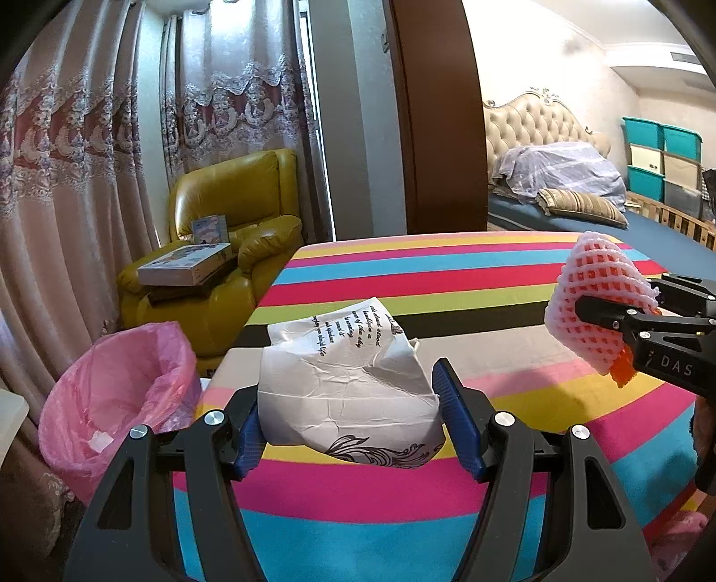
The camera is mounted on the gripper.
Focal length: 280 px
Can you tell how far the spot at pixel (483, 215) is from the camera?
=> About 819 mm
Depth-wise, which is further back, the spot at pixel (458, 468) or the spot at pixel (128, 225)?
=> The spot at pixel (128, 225)
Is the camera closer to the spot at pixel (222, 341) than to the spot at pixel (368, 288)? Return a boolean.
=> False
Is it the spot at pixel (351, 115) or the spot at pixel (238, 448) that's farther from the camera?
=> The spot at pixel (351, 115)
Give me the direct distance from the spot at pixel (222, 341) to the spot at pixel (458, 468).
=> About 954 mm
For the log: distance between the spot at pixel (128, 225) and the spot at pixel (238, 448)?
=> About 1629 mm
